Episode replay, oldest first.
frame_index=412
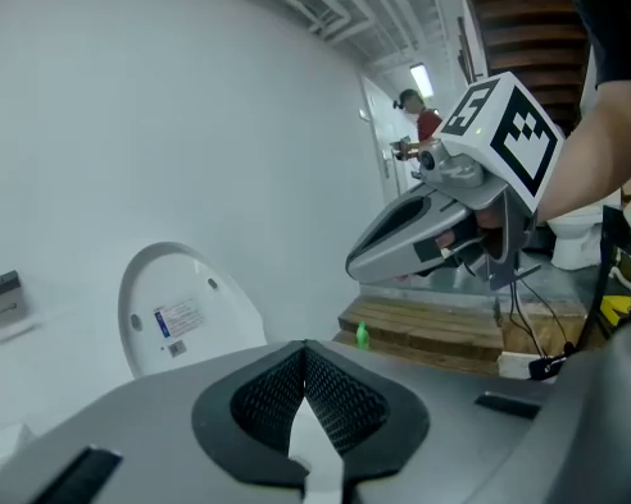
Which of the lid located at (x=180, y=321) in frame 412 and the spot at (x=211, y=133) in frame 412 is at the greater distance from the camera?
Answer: spot at (x=211, y=133) in frame 412
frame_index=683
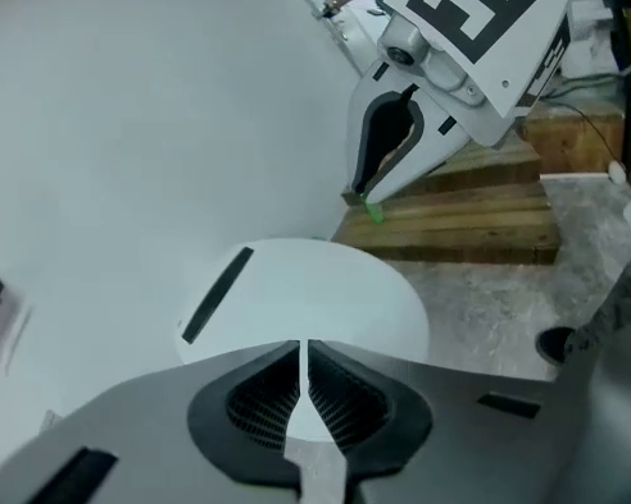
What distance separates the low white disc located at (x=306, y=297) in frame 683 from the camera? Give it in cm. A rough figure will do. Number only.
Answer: 35
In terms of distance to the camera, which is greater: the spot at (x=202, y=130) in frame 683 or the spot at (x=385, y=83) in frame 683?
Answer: spot at (x=202, y=130) in frame 683
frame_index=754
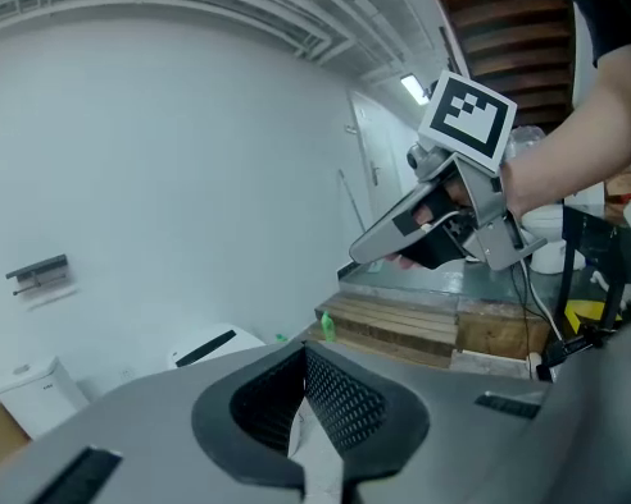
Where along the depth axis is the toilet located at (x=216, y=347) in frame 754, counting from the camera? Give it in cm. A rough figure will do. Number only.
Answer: 78
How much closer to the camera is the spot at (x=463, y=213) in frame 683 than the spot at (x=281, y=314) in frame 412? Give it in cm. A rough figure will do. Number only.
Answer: 27
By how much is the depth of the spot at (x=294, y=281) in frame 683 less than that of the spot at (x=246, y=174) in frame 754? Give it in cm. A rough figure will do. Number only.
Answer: 74
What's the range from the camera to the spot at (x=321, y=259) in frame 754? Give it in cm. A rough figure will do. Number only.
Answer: 165
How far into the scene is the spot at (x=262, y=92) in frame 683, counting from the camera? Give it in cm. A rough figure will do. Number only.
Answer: 78
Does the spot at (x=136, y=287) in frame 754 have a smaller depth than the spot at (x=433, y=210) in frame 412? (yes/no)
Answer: no
